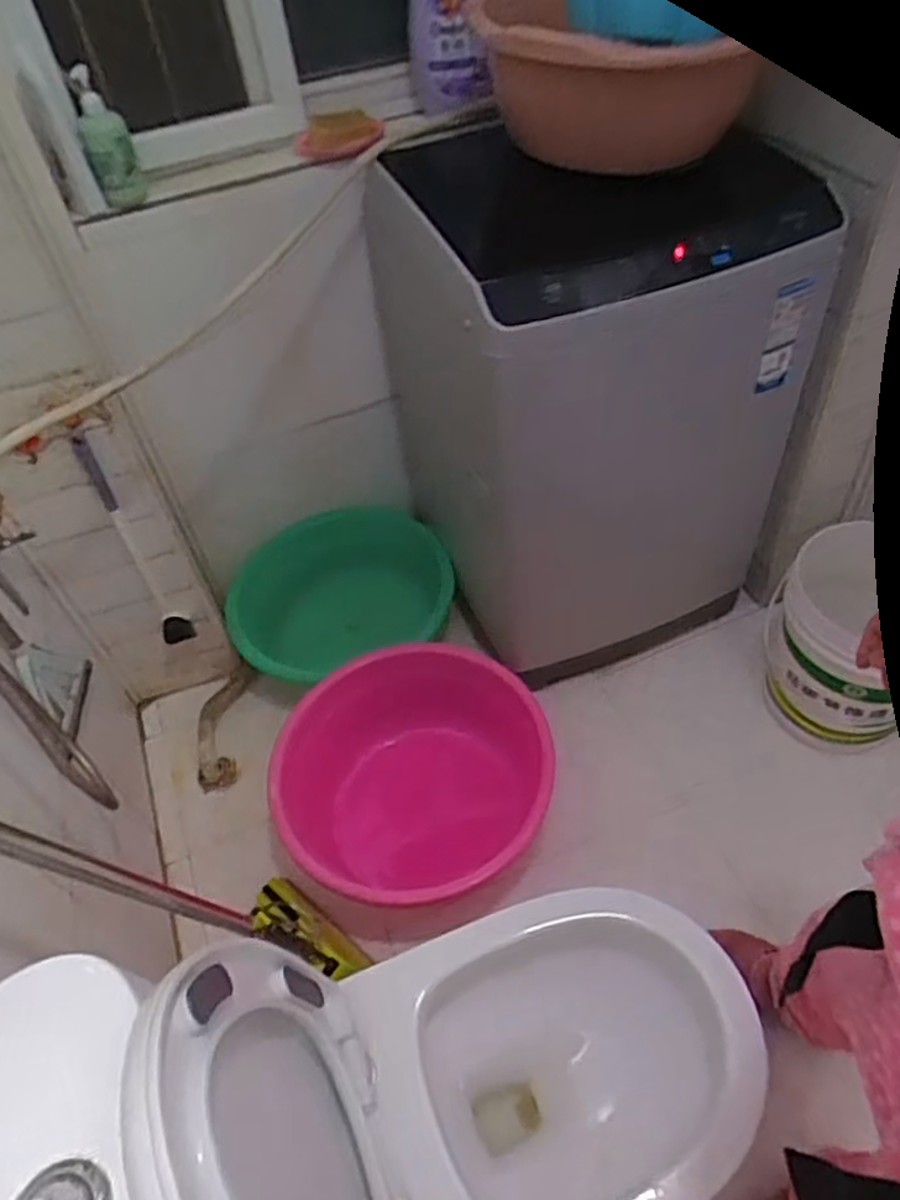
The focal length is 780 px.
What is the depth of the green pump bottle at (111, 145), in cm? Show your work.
Edge pixels: (80, 63), (129, 210)
True size ≈ 23.7 cm
Size in the image = √((129 - 80)² + (210 - 63)²) = 155 px
Distance from the camera = focal length · true size / size in the image = 780 · 23.7 / 155 = 119.3 cm
